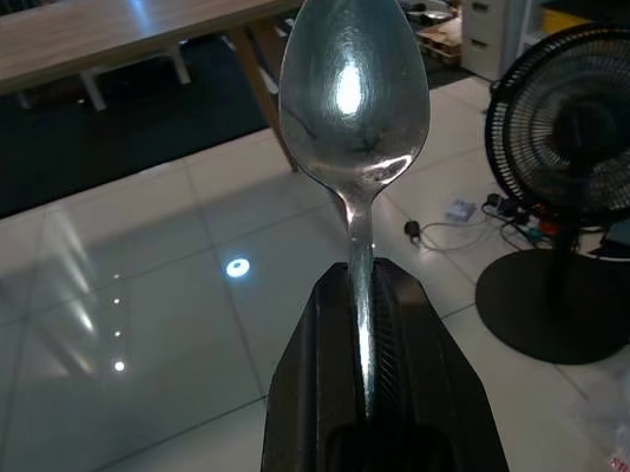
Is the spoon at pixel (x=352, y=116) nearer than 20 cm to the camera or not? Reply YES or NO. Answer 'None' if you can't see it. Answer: YES
